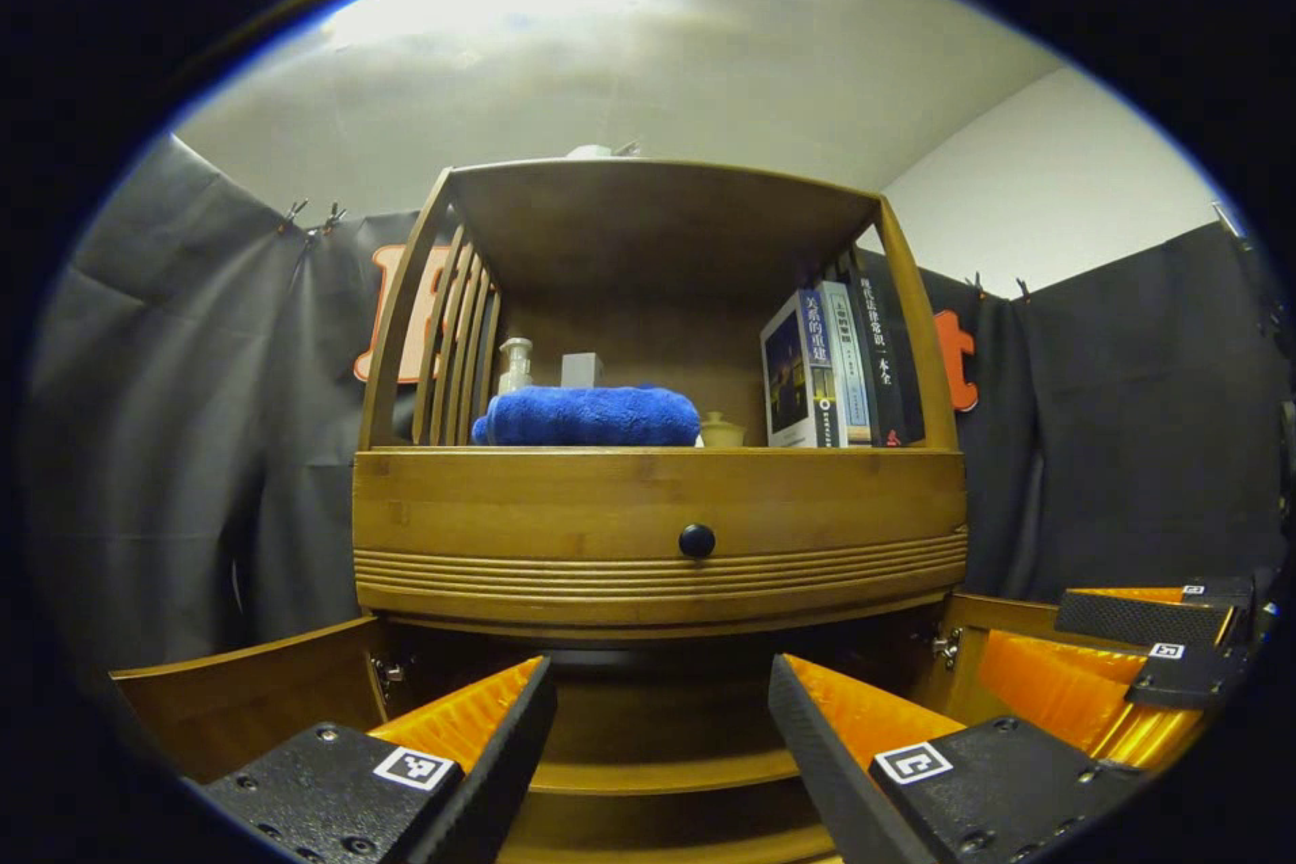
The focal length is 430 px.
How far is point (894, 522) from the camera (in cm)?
31.3
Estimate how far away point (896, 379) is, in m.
0.436
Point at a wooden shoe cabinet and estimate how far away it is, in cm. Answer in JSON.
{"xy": [662, 512], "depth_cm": 30.0}
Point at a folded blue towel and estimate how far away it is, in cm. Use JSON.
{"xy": [586, 415], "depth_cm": 33.5}
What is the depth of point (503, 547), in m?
0.288
